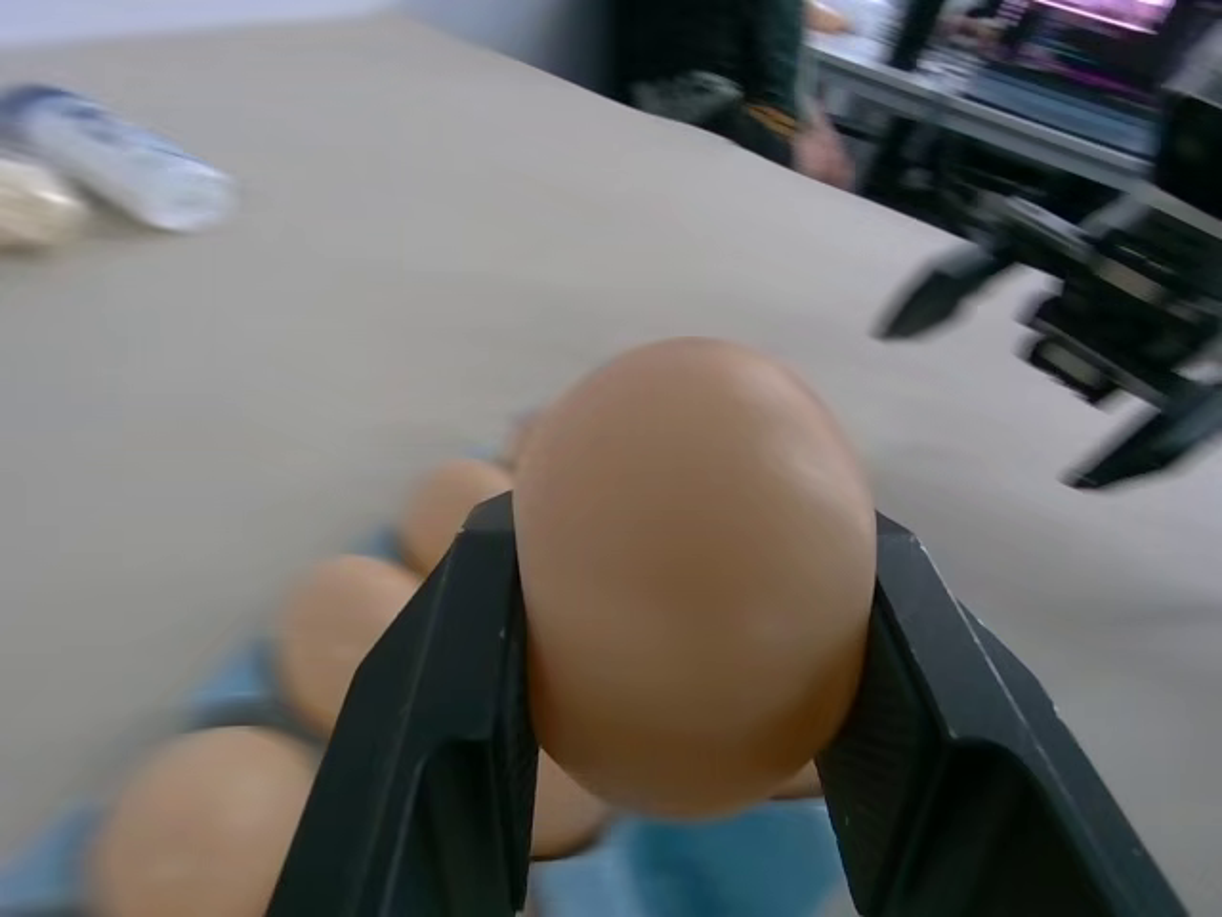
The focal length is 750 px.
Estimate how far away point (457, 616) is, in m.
0.065
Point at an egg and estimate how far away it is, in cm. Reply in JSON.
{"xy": [694, 507], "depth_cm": 6.6}
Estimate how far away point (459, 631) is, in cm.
6.4
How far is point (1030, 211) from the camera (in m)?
0.287
